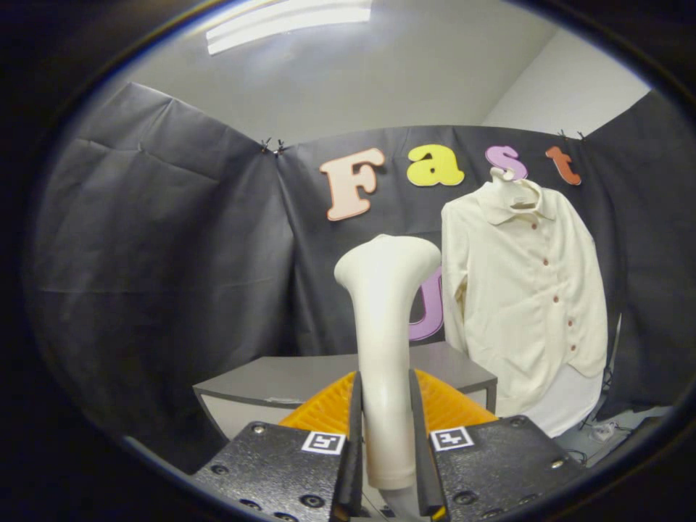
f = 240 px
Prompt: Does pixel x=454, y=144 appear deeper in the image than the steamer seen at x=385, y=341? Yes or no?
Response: yes

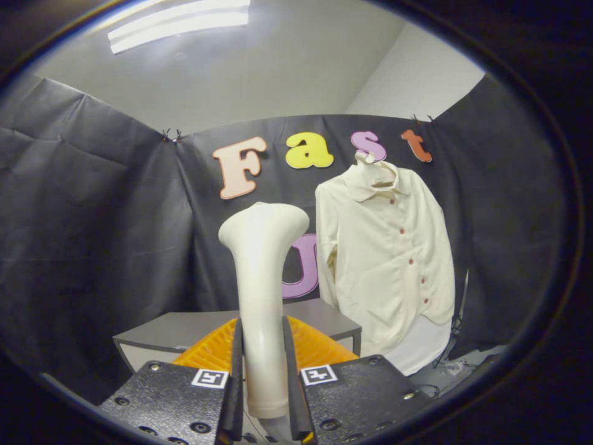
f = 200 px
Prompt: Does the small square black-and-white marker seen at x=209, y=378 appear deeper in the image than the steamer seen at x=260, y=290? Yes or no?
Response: no

